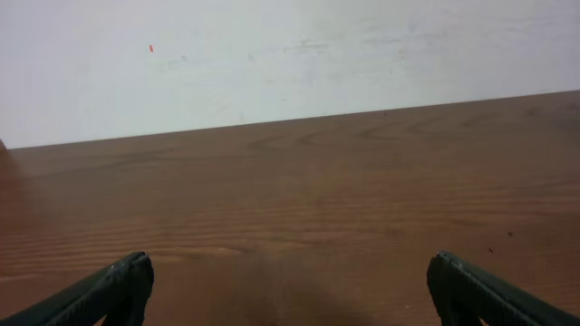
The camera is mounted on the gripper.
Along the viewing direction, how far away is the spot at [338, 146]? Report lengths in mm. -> Depth: 508mm.
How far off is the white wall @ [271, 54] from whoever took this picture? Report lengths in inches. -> About 22in from the camera.
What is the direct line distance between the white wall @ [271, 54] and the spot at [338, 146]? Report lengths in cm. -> 22cm
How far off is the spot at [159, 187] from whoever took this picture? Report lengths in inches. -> It's roughly 17in from the lens.
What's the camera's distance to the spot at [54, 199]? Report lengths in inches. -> Estimated at 17in.
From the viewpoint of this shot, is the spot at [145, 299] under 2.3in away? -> no
